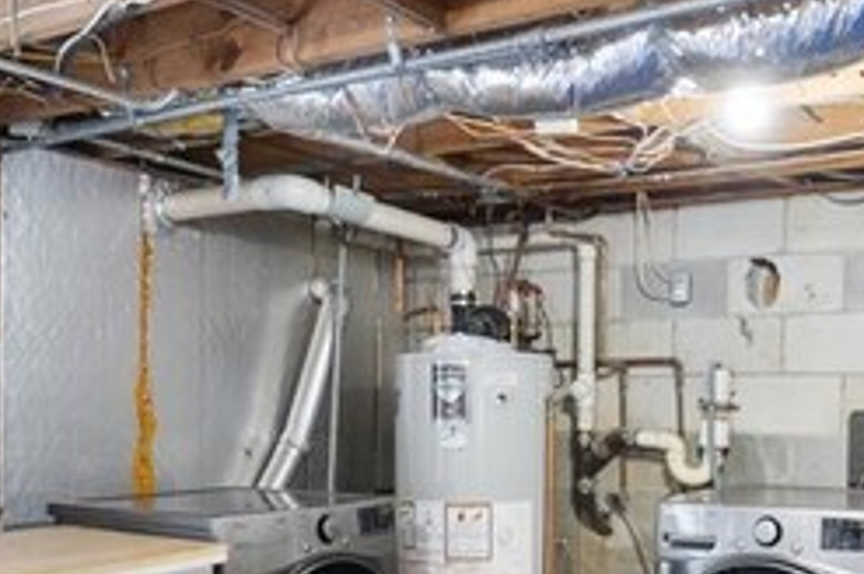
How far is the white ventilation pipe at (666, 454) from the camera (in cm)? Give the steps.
Endpoints: (638, 430), (708, 487)
Actual size ≈ 30.9 cm
Size in pixels = √((708 − 638)² + (487 − 430)²) = 90 px
Focal length ≈ 1080 px
Depth = focal length × actual size / size in pixels = 1080 × 30.9 / 90 = 370.8 cm
